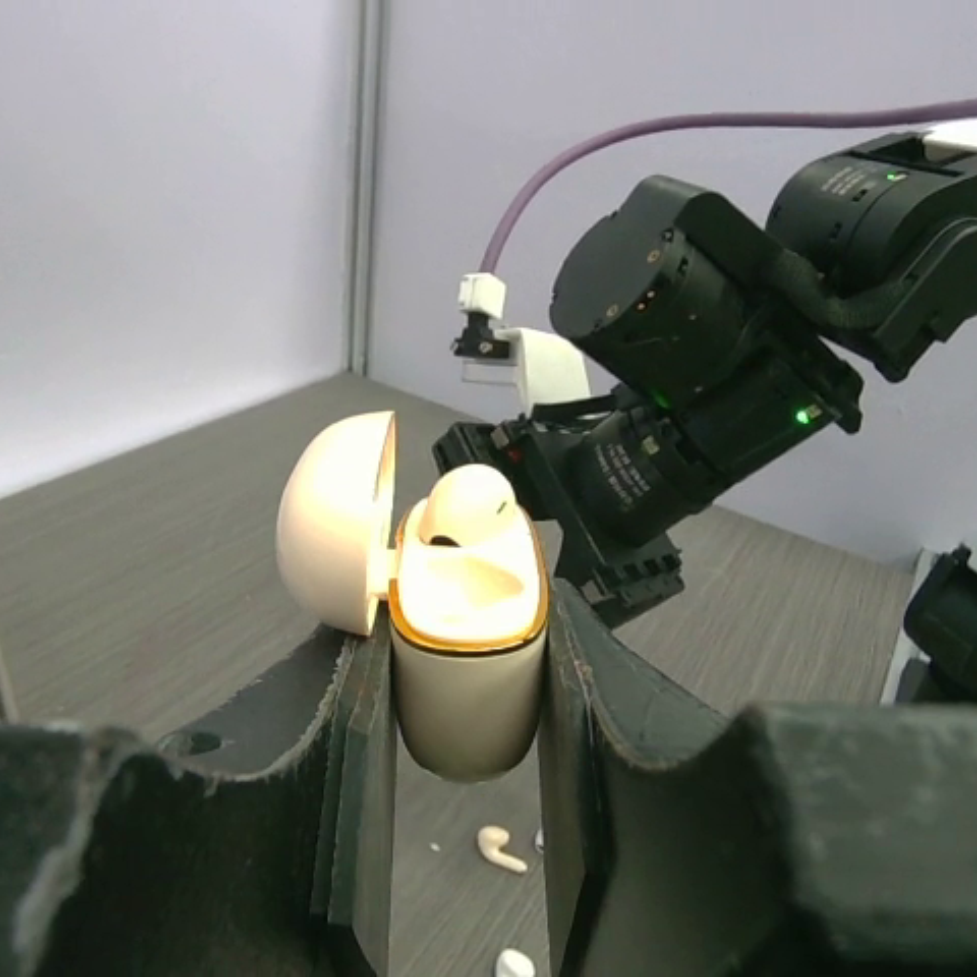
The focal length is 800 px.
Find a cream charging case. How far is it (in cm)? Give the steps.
Pixel: (469, 605)
Edge pixels: (320, 433), (536, 722)
Size in pixels = sqrt((536 - 320)^2 + (722 - 433)^2) = 361 px
Physical size: about 5.0 cm
Depth = focal length * physical size / size in pixels = 800 * 5.0 / 361 = 11.1 cm
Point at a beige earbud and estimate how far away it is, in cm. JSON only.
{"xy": [473, 507], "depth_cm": 12.5}
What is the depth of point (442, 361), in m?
1.01
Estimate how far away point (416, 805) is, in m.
0.46
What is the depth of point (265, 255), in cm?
89.9
